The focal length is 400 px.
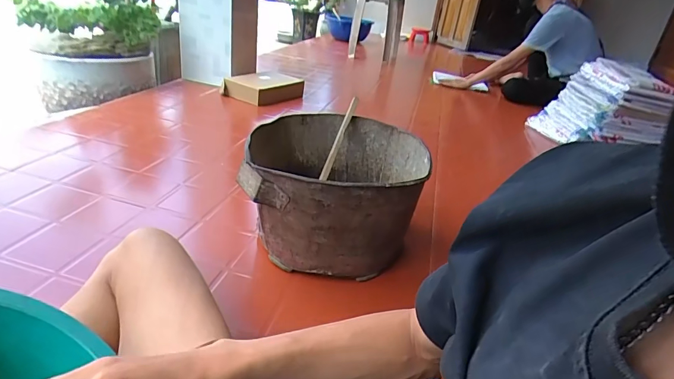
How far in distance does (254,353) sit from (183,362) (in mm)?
60

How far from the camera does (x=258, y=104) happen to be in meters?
1.639

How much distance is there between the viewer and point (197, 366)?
0.336 metres

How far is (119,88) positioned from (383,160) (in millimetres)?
1242

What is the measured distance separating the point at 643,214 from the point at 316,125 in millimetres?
791

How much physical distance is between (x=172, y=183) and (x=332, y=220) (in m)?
0.624

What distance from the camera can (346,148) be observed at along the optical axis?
97.3 centimetres

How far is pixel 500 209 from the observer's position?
9.85 inches

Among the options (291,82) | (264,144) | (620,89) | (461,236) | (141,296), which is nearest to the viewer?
(461,236)

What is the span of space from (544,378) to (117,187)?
1.147 metres

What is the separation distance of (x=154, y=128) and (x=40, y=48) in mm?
547

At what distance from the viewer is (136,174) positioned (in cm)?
107.5

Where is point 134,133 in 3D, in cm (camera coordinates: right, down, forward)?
(-69.1, -19.0, 138.2)

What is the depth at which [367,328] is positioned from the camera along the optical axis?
1.389ft

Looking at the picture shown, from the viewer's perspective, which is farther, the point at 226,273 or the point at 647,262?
the point at 226,273

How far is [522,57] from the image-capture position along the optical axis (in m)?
2.278

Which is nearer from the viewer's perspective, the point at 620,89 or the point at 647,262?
the point at 647,262

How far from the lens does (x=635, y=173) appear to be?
0.213 m

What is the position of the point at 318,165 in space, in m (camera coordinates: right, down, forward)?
(-0.043, -0.057, 0.966)

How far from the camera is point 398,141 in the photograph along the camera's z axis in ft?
2.997

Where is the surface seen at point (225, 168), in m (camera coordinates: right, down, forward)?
(-0.321, -0.061, 1.167)

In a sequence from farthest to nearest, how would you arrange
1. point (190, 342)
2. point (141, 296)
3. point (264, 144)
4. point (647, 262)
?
point (264, 144), point (141, 296), point (190, 342), point (647, 262)

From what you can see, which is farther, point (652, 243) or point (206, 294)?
point (206, 294)
